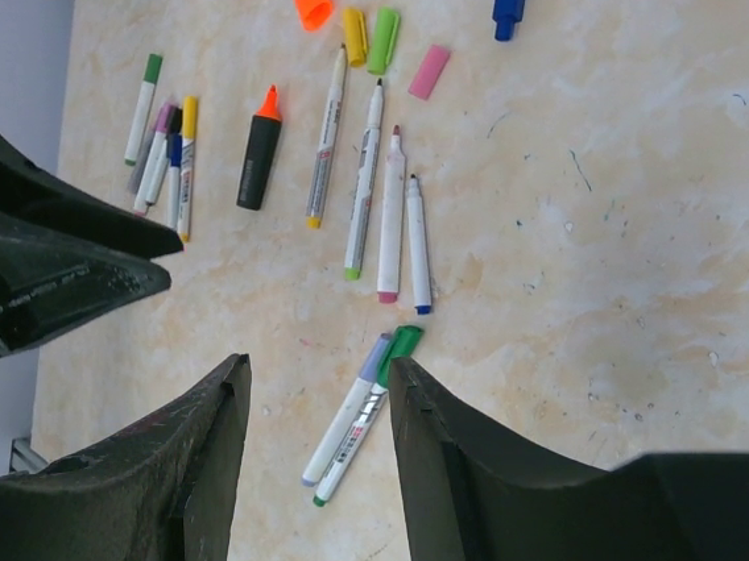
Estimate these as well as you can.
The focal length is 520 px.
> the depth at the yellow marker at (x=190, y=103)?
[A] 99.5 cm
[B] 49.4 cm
[B] 49.4 cm
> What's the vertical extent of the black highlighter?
1.7 cm
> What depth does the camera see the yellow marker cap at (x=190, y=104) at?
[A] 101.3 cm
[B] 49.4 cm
[B] 49.4 cm
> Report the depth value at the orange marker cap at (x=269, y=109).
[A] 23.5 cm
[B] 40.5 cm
[B] 40.5 cm
